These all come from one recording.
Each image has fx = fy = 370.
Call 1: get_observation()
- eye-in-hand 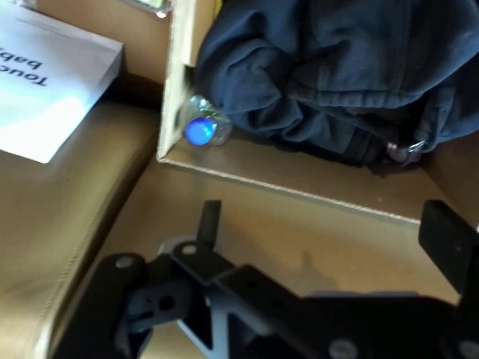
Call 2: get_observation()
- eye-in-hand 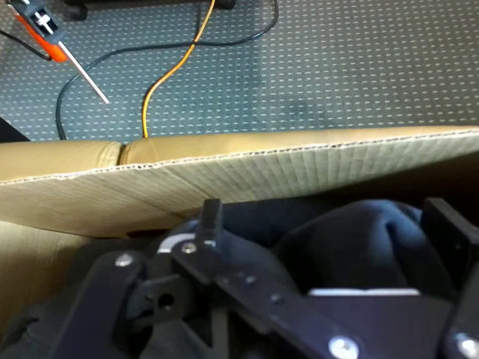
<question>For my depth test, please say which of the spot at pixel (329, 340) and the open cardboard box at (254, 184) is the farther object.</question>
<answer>The open cardboard box at (254, 184) is deeper.</answer>
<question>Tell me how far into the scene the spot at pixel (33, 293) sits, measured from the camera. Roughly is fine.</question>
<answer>0.37 metres, roughly.</answer>
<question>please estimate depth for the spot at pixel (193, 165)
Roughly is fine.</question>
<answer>About 0.22 metres.</answer>
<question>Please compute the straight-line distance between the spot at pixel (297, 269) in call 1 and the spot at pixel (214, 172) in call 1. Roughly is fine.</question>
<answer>About 0.16 metres.</answer>
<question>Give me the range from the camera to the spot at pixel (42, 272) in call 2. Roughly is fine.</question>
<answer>Its depth is about 0.37 metres.</answer>
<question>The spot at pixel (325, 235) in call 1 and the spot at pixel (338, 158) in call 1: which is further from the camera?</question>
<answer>That's the spot at pixel (338, 158) in call 1.</answer>
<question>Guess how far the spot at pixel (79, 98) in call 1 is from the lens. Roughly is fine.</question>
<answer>Approximately 0.52 metres.</answer>
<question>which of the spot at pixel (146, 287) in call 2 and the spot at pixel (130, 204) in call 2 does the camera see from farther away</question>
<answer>That's the spot at pixel (130, 204) in call 2.</answer>
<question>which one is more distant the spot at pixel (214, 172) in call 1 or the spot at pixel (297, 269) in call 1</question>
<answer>Probably the spot at pixel (214, 172) in call 1.</answer>
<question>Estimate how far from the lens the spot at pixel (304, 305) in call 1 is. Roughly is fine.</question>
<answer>Its depth is about 0.09 metres.</answer>
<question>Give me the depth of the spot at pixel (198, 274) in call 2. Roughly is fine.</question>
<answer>Somewhere near 0.10 metres.</answer>
